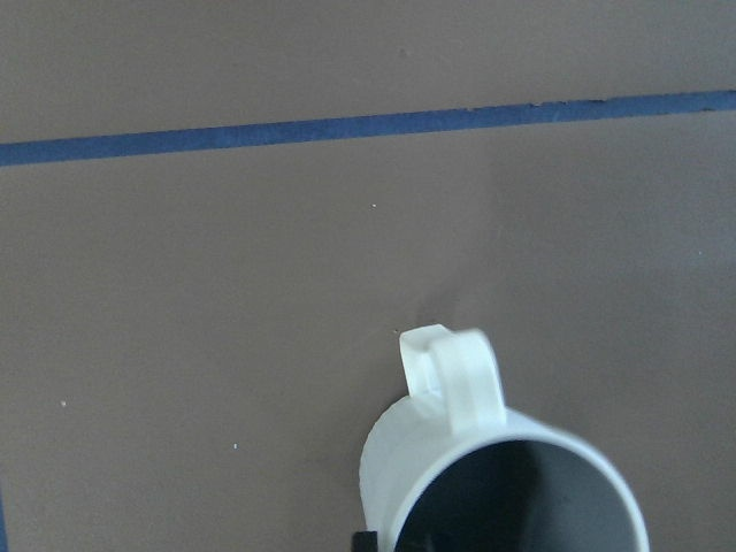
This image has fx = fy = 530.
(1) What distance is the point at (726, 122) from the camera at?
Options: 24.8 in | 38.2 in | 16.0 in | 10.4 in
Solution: 10.4 in
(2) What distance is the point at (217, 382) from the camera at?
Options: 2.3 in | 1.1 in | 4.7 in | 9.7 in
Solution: 9.7 in
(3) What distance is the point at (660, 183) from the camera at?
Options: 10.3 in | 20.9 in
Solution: 10.3 in
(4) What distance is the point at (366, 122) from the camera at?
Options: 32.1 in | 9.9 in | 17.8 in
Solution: 9.9 in
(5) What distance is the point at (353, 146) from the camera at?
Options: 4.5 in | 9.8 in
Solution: 9.8 in
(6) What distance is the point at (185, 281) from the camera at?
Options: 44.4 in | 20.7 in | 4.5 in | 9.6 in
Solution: 9.6 in
